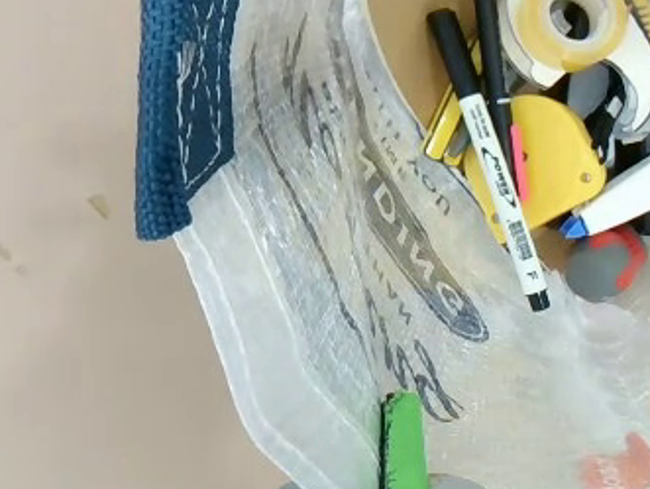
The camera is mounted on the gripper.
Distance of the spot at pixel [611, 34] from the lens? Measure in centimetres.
14.8cm
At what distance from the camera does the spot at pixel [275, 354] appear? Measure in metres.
0.103m
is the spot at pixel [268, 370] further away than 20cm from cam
no
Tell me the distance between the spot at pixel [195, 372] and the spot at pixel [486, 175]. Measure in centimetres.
23.6cm
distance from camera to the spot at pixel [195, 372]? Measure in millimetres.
354mm
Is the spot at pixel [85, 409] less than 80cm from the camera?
yes
